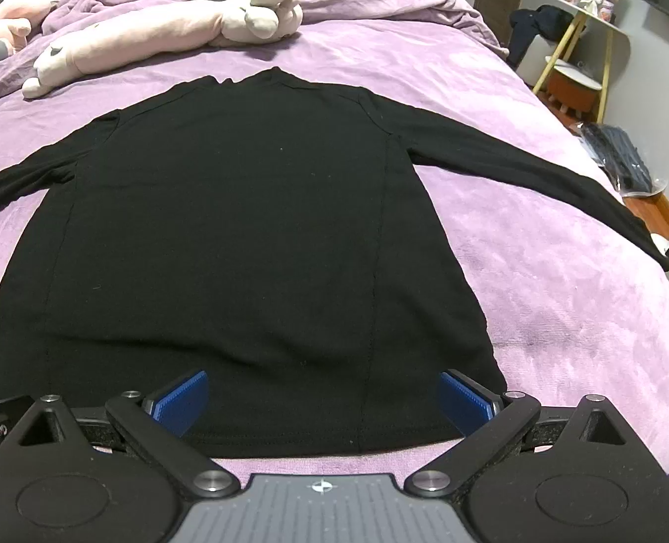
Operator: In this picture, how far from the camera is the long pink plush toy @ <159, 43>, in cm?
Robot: 61 cm
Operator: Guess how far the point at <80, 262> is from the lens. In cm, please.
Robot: 29 cm
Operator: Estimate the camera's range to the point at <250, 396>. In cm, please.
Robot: 24 cm
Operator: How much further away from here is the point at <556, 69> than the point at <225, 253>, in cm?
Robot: 124 cm
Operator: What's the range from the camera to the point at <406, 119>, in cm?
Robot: 46 cm
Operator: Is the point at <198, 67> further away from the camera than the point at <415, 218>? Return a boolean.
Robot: true
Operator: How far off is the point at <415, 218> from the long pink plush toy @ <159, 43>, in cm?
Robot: 68 cm
